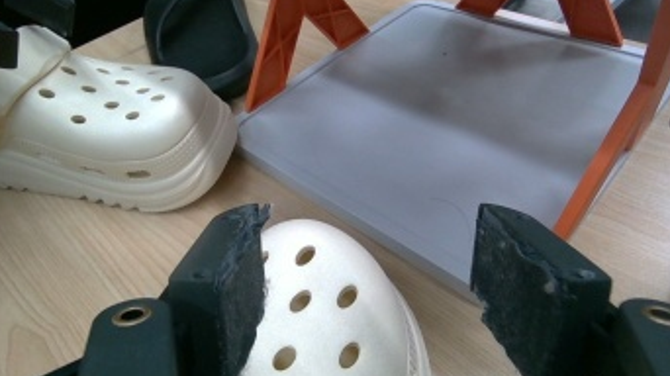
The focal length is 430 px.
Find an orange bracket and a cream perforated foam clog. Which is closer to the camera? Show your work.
Orange bracket: at (318, 6), depth ≈ 33.2 cm
Cream perforated foam clog: at (73, 126), depth ≈ 25.7 cm
Compare the depths: 25.7 < 33.2
Closer to the camera: cream perforated foam clog
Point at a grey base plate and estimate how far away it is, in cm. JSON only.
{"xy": [449, 118], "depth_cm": 30.2}
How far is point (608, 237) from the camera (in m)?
0.231
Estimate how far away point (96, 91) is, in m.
0.269
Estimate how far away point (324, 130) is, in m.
0.312
